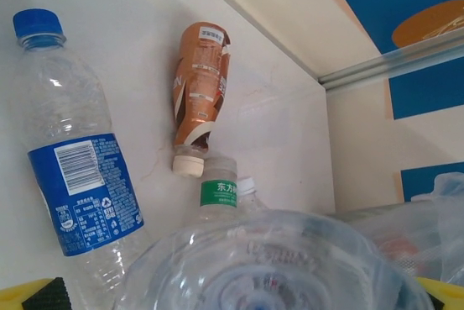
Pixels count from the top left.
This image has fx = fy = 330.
**In a mirror-image copy of the picture, is the green-label bottle near 219,191 farther right than the blue-label bottle near 81,181?**
No.

**If a cord tied at the lens exactly reached the brown bottle near 202,88, would it be too short for the blue-label bottle near 81,181?**
No.

**If a portrait-mode effect kept the foreground crisp and blurred the background, which of the brown bottle near 202,88 or the blue-label bottle near 81,181 would end up sharper?**
The blue-label bottle.

**If the photo were cut vertically halfway between the brown bottle near 202,88 and the blue-label bottle near 81,181, would the brown bottle near 202,88 be on the left or right piece?**
Right.

